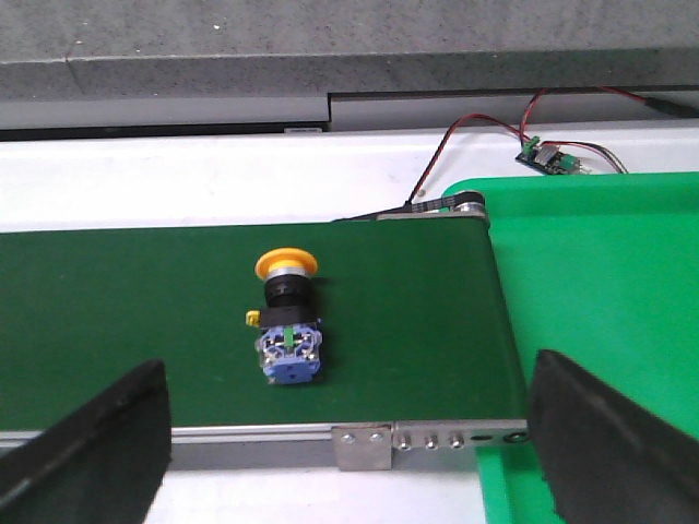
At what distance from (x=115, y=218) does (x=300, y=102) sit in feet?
0.68

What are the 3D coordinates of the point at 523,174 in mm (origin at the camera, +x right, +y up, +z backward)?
(165, 70, -501)

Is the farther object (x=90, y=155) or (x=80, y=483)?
(x=90, y=155)

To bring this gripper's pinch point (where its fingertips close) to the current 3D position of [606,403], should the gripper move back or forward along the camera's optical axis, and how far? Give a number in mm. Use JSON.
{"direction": "back", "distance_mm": 29}

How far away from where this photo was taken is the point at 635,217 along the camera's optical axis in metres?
0.46

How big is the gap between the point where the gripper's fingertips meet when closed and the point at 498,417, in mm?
198

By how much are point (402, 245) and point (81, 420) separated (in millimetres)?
294

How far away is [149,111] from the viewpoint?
53.7cm

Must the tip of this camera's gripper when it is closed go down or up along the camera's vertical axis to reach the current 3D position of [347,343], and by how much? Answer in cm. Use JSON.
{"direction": "down", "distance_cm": 2.4}

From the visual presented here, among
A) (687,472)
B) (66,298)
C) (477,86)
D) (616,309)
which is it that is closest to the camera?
(687,472)

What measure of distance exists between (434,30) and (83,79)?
31.8 cm

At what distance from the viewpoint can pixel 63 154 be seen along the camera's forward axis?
0.54 metres

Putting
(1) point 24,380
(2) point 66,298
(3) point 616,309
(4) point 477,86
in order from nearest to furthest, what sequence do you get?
(1) point 24,380 < (2) point 66,298 < (3) point 616,309 < (4) point 477,86

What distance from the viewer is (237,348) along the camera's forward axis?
1.057 feet

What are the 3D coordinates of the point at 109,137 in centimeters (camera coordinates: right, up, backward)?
(-24.3, 11.6, -55.7)

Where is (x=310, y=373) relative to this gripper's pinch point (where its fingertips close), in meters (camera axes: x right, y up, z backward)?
(-0.022, -0.037, -0.182)

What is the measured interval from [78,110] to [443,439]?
0.46 m

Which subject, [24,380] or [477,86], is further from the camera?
[477,86]

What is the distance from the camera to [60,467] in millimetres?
74

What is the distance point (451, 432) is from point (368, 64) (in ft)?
1.06

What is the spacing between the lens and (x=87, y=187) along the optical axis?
20.04 inches

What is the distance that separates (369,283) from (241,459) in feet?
0.44

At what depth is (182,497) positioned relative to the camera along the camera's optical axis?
1.100 feet

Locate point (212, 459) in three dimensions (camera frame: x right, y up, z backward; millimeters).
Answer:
(-81, -127, -327)

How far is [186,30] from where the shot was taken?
500mm

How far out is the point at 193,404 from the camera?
30.2cm

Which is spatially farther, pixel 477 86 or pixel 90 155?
pixel 90 155
